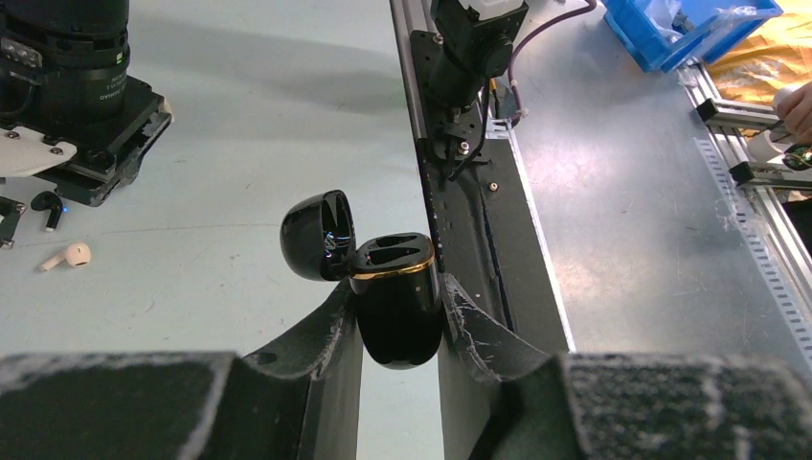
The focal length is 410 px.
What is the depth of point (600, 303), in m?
0.44
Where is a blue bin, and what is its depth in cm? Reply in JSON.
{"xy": [723, 28], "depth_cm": 63.4}
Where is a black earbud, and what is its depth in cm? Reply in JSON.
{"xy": [46, 200], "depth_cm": 31.6}
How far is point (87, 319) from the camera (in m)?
0.30
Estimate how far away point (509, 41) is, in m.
0.39
